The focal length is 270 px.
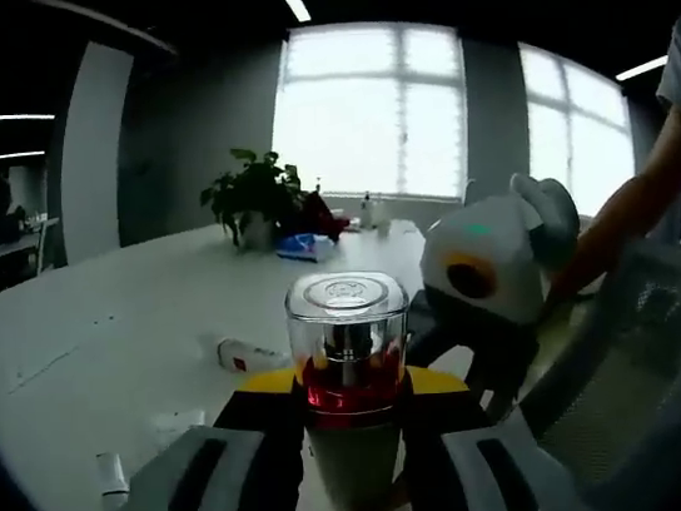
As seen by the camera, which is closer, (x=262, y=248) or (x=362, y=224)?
(x=262, y=248)

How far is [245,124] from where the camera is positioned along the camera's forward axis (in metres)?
2.252

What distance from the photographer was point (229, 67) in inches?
83.61

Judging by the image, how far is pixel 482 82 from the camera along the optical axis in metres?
1.812

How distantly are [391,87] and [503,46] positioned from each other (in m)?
1.348

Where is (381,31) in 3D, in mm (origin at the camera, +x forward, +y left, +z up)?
(1899, -368, 2193)

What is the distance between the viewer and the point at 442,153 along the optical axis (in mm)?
2112

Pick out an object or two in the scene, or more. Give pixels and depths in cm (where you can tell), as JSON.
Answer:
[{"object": "white table", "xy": [135, 311], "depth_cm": 37.0}, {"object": "skincare bottle", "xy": [348, 336], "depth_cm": 7.9}, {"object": "mesh chair", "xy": [649, 373]}, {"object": "small tube", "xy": [249, 356], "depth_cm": 26.3}, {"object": "potted plant", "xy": [254, 192], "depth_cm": 81.1}]

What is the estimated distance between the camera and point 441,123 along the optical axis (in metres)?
2.047

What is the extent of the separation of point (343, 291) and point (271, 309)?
37.1cm

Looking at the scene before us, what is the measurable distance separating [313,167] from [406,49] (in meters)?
1.497

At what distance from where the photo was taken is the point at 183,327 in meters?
0.348

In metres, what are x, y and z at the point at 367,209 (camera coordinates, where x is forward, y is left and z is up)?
(1.456, -0.149, 0.254)

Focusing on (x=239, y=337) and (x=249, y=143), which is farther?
(x=249, y=143)

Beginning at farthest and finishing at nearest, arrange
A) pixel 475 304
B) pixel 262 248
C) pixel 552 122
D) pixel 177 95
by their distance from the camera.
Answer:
1. pixel 177 95
2. pixel 552 122
3. pixel 262 248
4. pixel 475 304

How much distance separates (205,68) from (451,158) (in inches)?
110.37

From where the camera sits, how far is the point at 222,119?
2.256m

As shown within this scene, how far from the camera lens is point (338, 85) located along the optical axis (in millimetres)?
2115
